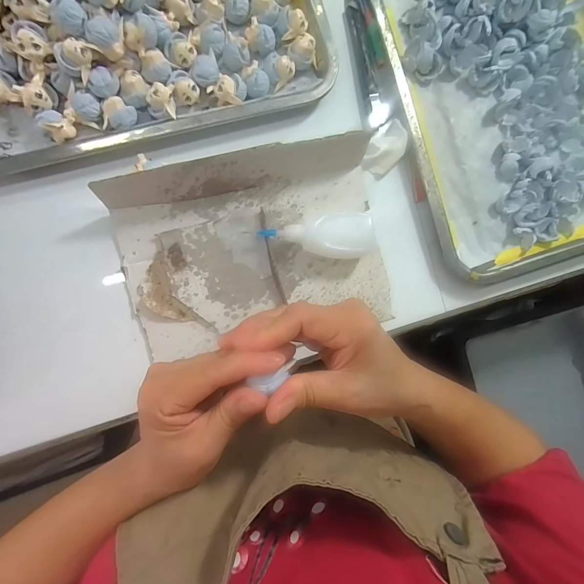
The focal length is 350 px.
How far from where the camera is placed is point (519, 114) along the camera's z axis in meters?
0.364

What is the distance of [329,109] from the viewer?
34.9 centimetres

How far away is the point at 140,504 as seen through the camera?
232mm

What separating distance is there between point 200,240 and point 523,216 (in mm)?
323

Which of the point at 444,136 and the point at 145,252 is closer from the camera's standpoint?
the point at 145,252

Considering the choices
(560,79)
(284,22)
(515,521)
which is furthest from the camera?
(560,79)

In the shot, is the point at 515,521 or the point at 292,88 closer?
the point at 515,521

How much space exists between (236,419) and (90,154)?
0.253 meters

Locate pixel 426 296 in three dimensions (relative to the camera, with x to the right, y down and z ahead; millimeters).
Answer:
(139, 4, 362)

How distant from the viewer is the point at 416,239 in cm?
35.9

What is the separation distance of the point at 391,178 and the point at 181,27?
0.779 ft

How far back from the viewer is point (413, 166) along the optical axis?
1.136ft

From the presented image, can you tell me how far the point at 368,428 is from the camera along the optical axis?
0.304 m

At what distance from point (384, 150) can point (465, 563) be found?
1.055ft

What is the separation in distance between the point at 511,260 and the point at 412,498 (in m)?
0.260

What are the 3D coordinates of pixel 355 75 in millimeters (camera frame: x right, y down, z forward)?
(64, -217, 350)

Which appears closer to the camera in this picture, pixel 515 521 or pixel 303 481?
pixel 303 481

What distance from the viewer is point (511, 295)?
380 mm

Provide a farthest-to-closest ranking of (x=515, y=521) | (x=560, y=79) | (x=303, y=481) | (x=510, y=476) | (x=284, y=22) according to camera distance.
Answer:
(x=560, y=79) → (x=284, y=22) → (x=510, y=476) → (x=515, y=521) → (x=303, y=481)

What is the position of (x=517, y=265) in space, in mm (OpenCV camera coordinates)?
(227, -27, 352)

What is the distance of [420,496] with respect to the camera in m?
0.231

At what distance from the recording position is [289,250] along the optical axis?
0.333 meters

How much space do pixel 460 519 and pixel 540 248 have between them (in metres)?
0.283
